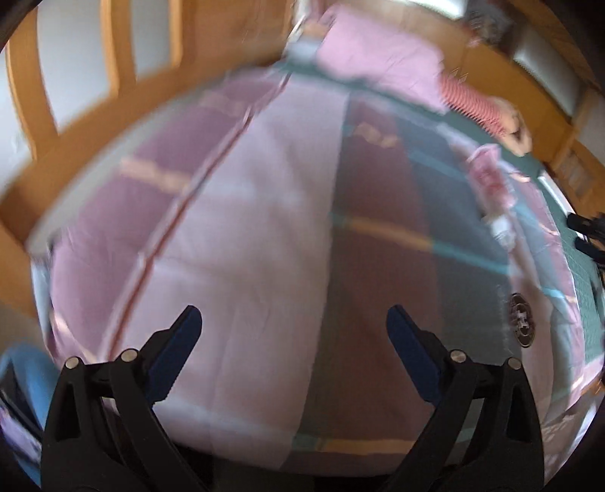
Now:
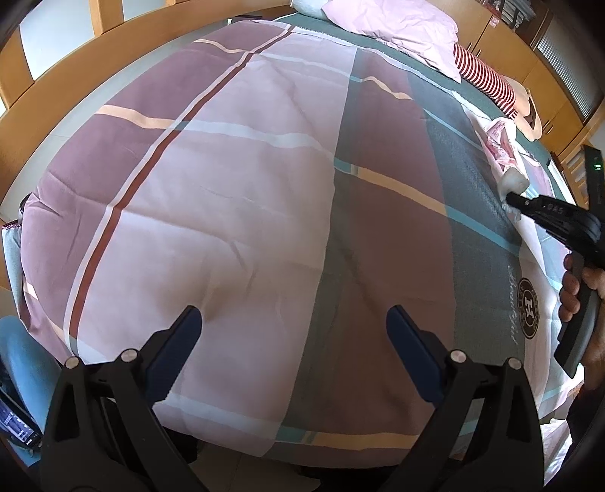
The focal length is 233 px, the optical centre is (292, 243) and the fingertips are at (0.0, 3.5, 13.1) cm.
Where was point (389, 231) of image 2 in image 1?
[380, 271]
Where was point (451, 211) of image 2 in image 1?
[437, 247]
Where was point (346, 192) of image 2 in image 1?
[341, 242]
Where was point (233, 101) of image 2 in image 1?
[240, 165]
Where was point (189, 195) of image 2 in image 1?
[211, 248]
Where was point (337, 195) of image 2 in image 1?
[334, 245]
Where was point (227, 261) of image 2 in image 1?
[246, 302]
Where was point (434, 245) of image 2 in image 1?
[421, 279]
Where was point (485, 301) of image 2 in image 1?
[474, 321]
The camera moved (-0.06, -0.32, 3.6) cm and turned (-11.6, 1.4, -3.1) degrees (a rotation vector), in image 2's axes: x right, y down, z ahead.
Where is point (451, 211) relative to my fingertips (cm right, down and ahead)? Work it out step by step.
Same point in image 1: (437, 247)
Lens distortion: too large to triangulate
Depth by eye ~ 19.3 cm
Right of the camera ~ 15.9 cm
Down from the camera ~ -3.2 cm
From the fingertips = (right, down, depth) - fingertips = (15.9, -3.2, 19.3) - (0.0, 3.5, 13.1) = (15.9, -6.7, 6.2) cm
Is that point where the fingertips would close? no
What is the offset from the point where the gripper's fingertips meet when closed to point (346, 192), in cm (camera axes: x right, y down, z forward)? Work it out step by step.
Same point in image 1: (341, 242)
Lens distortion: small
Corrected for the turn = (341, 242) rotated by (11.6, -1.4, 3.1) degrees = (337, 197)
Parallax in x = 337 - 346 = -9 px, too small to triangulate
Depth by eye ~ 17.4 cm
Right of the camera = (x - centre x) * depth / focal length = (346 - 292) * 17.4 / 233 = 4.0 cm
Down from the camera = (y - centre y) * depth / focal length = (192 - 243) * 17.4 / 233 = -3.8 cm
From the fingertips = (right, down, depth) - fingertips = (4.0, -3.8, 17.4) - (0.0, 3.5, 13.1) = (4.0, -7.3, 4.3) cm
Is that point where the fingertips would close? no
